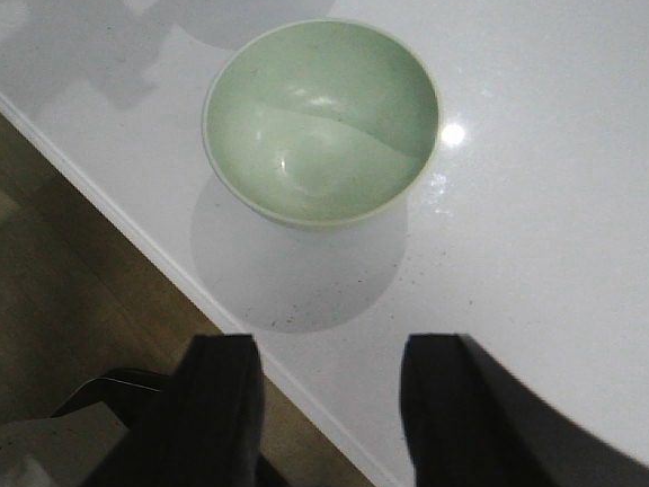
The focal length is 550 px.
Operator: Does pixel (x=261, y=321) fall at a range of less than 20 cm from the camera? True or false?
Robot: False
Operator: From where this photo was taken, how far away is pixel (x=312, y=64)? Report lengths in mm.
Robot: 342 mm
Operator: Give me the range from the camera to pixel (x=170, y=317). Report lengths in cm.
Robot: 120.8 cm
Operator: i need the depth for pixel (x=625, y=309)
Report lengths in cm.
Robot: 33.1 cm
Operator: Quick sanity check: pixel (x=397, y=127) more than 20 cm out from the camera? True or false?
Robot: True
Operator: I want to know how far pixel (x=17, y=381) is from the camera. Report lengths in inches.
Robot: 46.2 in
